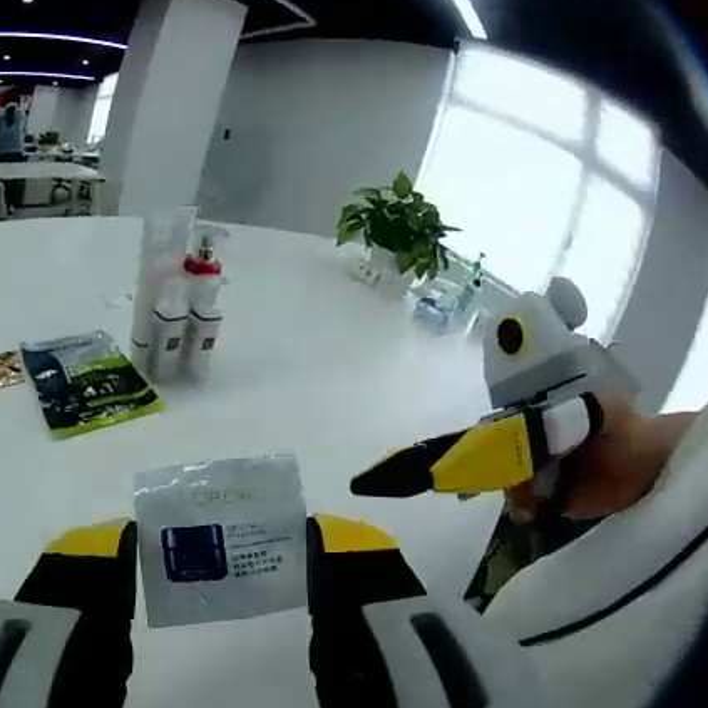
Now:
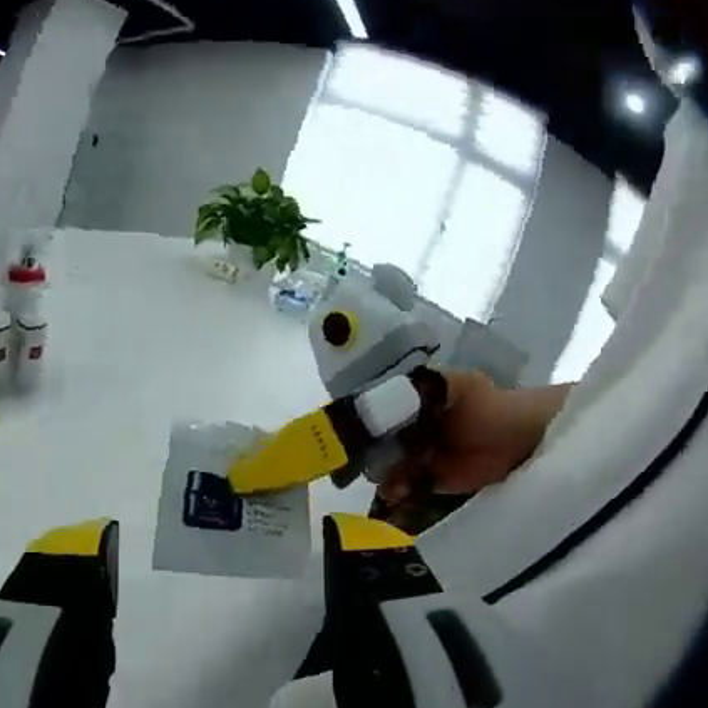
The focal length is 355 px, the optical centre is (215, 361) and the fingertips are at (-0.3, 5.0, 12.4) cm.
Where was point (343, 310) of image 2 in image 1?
[519, 320]
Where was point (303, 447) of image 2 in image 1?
[502, 457]
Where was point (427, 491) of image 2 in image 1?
[554, 513]
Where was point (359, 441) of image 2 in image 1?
[539, 457]
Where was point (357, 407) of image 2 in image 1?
[544, 423]
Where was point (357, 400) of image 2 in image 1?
[544, 416]
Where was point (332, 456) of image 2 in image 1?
[523, 469]
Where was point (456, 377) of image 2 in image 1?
[606, 400]
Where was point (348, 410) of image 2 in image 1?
[537, 426]
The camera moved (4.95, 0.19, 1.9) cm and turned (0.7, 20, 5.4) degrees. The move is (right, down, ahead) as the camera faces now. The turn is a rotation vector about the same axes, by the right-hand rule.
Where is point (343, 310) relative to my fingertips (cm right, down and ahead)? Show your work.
Same point in image 1: (519, 320)
Lens distortion: too large to triangulate
Depth by eye ≈ 21.2 cm
Right of the camera ≈ 8.1 cm
Down from the camera ≈ -3.2 cm
Offset = (right, down, depth) - fingertips = (8.1, -3.2, 21.2) - (-0.3, 5.0, 12.4) = (8.4, -8.2, 8.8) cm
Between the fingers? no
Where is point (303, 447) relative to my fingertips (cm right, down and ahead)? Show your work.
Same point in image 1: (502, 457)
Lens distortion: too large to triangulate
Depth by eye ≈ 13.2 cm
Right of the camera ≈ 3.4 cm
Down from the camera ≈ 3.4 cm
Offset = (right, down, depth) - fingertips = (3.4, 3.4, 13.2) - (-0.3, 5.0, 12.4) = (3.7, -1.6, 0.8) cm
Between the fingers? maybe
